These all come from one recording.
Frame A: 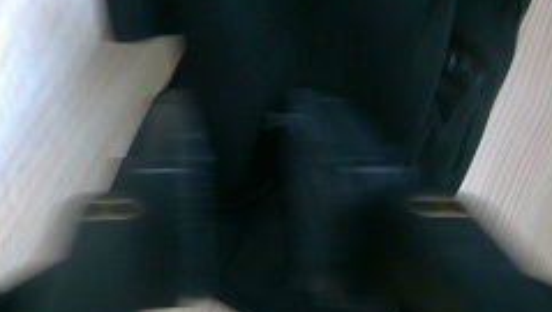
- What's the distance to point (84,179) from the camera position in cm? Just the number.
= 15.5
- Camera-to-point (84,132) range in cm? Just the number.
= 15.8
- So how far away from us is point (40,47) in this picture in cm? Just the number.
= 16.0
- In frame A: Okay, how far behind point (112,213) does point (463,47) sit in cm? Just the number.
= 10.9
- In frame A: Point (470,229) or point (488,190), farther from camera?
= point (488,190)
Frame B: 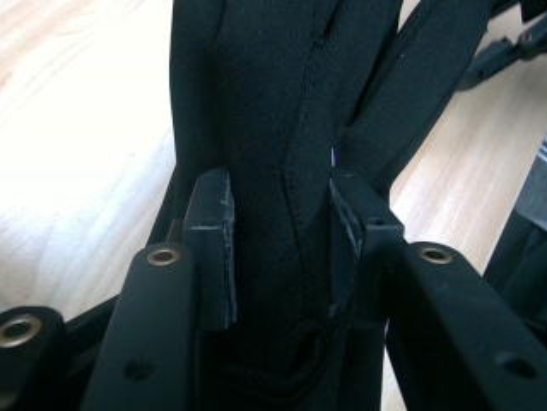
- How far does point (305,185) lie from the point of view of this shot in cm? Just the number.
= 9.4
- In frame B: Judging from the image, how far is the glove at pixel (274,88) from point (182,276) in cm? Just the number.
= 5.2
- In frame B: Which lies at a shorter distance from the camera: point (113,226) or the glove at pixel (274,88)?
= glove at pixel (274,88)
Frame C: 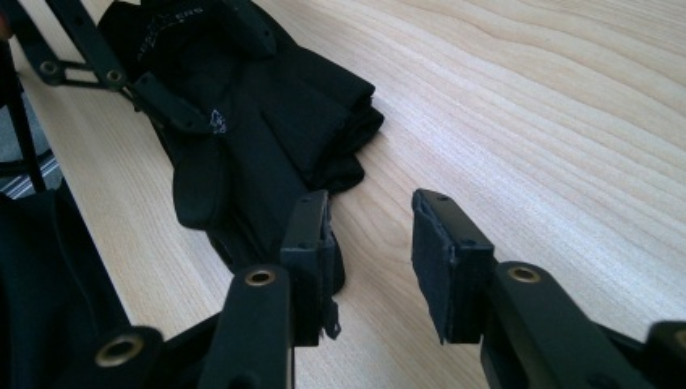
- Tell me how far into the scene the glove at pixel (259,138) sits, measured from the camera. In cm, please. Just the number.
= 17.1
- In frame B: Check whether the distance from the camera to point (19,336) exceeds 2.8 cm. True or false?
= true
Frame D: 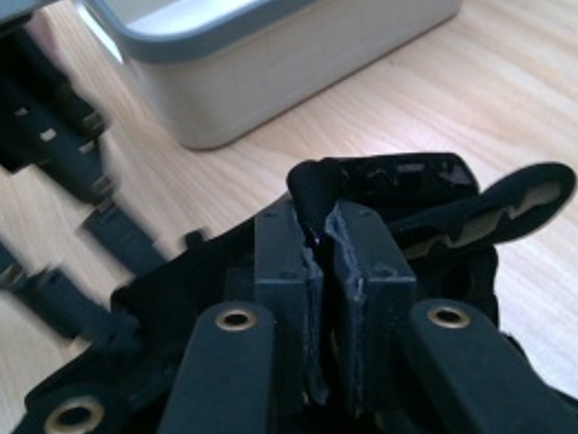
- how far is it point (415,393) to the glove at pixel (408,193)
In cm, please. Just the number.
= 7.6
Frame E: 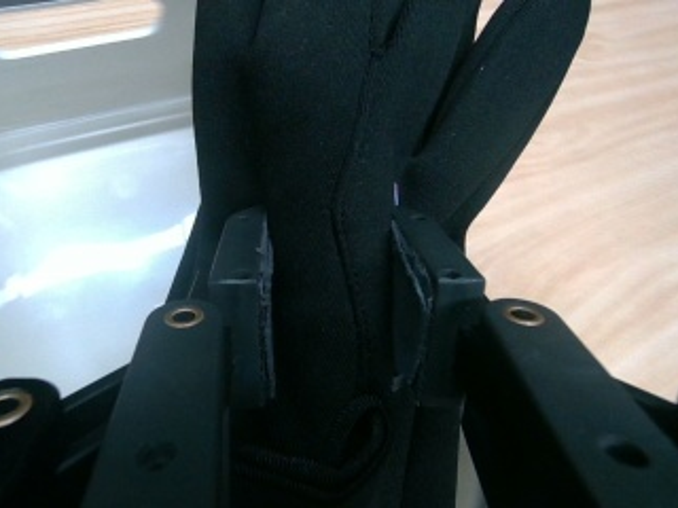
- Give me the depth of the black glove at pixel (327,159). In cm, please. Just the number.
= 9.3
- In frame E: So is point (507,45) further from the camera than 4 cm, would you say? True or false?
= true
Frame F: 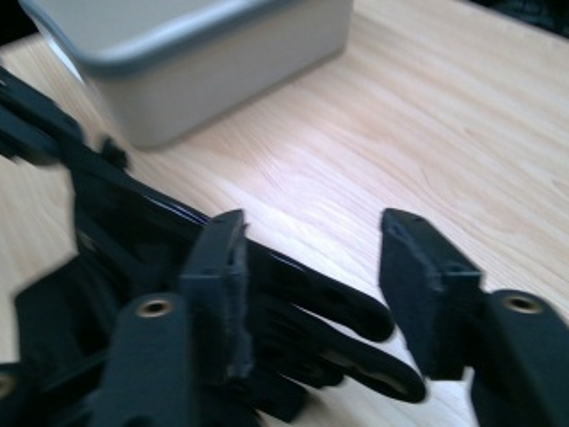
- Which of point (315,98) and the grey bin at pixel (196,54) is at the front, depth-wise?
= grey bin at pixel (196,54)
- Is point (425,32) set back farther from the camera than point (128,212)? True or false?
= true
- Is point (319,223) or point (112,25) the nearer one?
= point (319,223)
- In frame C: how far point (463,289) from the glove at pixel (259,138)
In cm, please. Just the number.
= 12.7
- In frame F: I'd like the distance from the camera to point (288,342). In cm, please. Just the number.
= 17.3
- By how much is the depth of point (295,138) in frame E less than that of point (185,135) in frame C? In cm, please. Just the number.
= 8.3
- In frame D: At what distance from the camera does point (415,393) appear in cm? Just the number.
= 6.7
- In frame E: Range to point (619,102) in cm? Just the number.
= 38.0
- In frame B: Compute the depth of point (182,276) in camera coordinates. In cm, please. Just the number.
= 6.8
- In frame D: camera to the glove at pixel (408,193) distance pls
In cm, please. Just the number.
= 13.5
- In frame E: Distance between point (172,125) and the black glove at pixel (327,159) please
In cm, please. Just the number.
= 21.0
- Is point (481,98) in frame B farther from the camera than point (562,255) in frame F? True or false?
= true
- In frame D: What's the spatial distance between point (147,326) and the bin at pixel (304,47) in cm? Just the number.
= 19.5
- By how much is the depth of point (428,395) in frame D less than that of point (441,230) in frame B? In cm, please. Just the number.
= 22.2
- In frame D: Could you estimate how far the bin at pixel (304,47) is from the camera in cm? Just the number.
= 28.4
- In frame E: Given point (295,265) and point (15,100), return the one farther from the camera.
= point (15,100)
